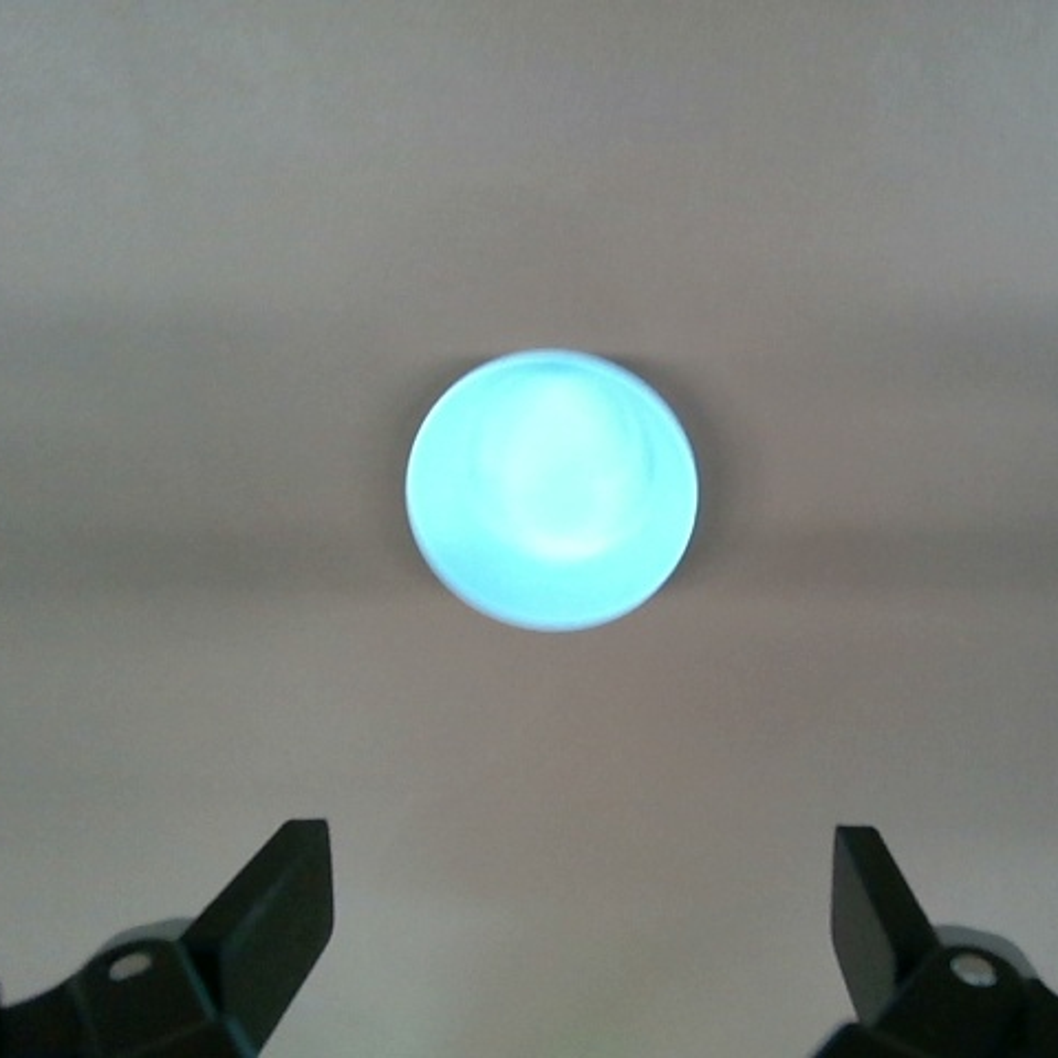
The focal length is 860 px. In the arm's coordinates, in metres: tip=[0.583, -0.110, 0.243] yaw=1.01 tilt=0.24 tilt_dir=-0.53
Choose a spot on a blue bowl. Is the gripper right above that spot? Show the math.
Blue bowl: at (554, 490)
Where the gripper would land: (612, 475)
Gap right in the picture ≈ -0.027 m
Gap up in the picture ≈ -0.008 m
Picture right, in the arm's axes = (cos(yaw), sin(yaw)) = (cos(1.01), sin(1.01)) = (0.532, 0.847)
Picture up, in the arm's axes = (-sin(yaw), cos(yaw)) = (-0.847, 0.532)
Move = gap right * picture right + gap up * picture up = -0.027 * (0.532, 0.847) + (-0.008) * (-0.847, 0.532) = (-0.008, -0.027) m
Goal = tip + move = (0.583, -0.110) + (-0.008, -0.027) = (0.575, -0.137) m
Length of the move = sqrt((-0.008)^2 + (-0.027)^2) = 0.028 m
Lined up (within 0.02 m)? 0.028 >= 0.02, so no
